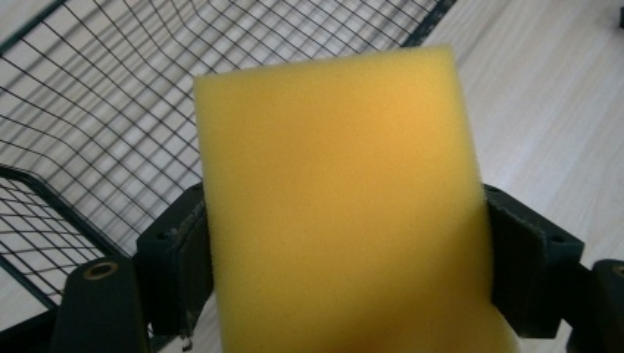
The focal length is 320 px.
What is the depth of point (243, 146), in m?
0.079
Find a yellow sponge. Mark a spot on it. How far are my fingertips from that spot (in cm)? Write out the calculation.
Where the fingertips would meet: pixel (339, 197), depth ≈ 11.4 cm
Yellow sponge: pixel (339, 199), depth ≈ 7.7 cm
Forward = object depth - fingertip depth = 7.7 - 11.4 = -3.7 cm
Right of the fingertips ≈ -0.3 cm
Down from the fingertips ≈ -0.2 cm
Distance = √(forward² + right² + down²) = √((-3.7)² + (-0.3)² + (-0.2)²) = 3.7 cm
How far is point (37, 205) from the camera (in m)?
0.202
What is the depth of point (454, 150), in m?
0.081
